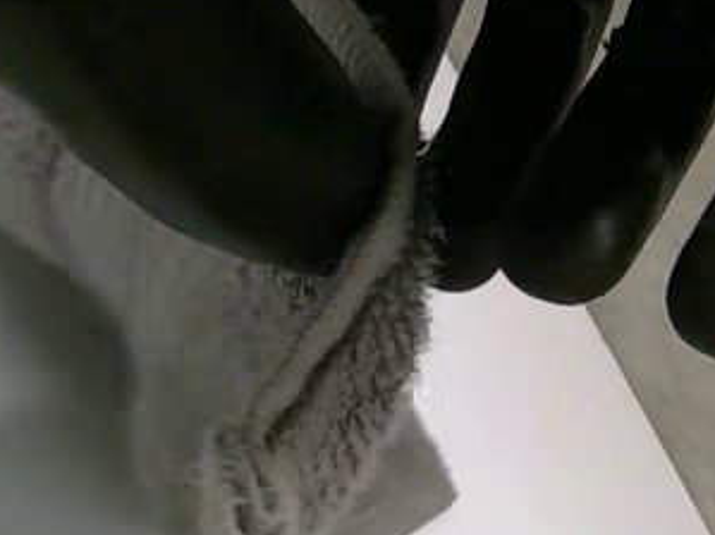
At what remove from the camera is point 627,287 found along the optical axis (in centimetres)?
72.4

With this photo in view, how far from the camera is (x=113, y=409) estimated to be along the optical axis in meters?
0.34

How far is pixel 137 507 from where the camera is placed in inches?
12.76

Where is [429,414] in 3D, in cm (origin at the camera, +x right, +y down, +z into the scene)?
(3.9, 7.9, 49.6)

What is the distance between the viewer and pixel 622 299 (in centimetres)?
72.6

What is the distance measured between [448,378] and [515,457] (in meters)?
0.06

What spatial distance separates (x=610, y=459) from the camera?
63.3 centimetres

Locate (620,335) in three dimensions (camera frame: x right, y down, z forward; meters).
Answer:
(0.208, 0.054, 0.730)

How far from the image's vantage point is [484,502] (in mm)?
488

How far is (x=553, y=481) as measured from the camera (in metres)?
0.56

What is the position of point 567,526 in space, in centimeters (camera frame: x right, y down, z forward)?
(12.6, 15.5, 54.3)

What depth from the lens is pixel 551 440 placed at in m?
0.58

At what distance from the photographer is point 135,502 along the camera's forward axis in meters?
0.32
